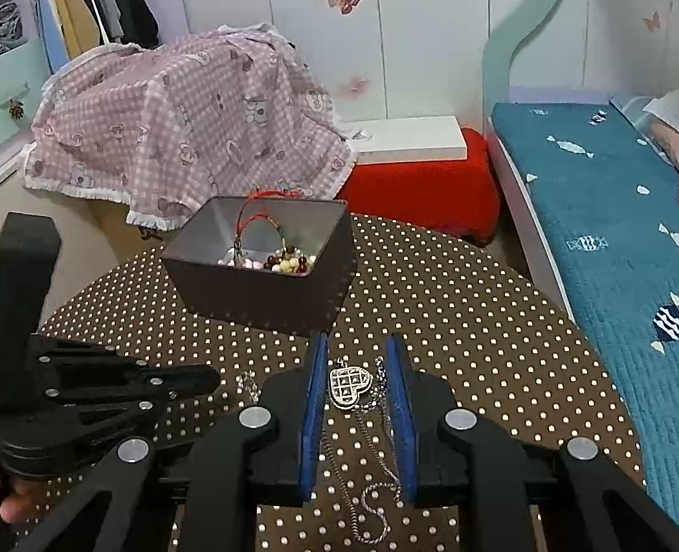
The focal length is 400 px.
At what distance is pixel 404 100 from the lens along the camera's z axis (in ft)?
4.622

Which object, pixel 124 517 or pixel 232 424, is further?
pixel 232 424

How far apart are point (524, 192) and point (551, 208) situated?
0.414 ft

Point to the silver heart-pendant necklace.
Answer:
(347, 385)

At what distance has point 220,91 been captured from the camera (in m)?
0.936

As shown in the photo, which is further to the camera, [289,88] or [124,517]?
[289,88]

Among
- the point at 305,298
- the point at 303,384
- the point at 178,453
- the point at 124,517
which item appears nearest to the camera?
the point at 124,517

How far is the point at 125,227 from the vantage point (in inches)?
41.94

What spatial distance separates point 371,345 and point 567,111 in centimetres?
138.5

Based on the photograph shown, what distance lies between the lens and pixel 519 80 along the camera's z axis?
1.250m

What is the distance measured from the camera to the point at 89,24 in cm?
87.8

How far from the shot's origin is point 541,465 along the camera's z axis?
68 mm

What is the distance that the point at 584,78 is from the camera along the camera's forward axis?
3.881 feet

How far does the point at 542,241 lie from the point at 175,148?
0.842 m

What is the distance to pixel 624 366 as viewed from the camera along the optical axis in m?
0.509

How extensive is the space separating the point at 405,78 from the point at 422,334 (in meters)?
1.316

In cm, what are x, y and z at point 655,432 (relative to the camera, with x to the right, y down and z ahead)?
(45.2, 24.1, 41.3)

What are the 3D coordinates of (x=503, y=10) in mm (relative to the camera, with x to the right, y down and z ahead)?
(578, -928, 1094)
